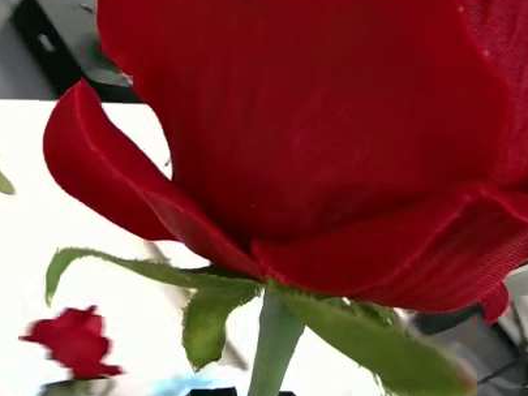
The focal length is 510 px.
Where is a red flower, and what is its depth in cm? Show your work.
Pixel: (78, 341)
Opposite edges: (57, 317), (81, 380)
Span in the image = √((81 - 57)² + (380 - 317)²) = 67 px
Real span ≈ 5.7 cm
Distance from the camera = focal length · real span / span in the image = 510 · 5.7 / 67 = 43.4 cm
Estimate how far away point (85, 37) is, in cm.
238.1
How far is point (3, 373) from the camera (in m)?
0.348
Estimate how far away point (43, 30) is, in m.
2.266
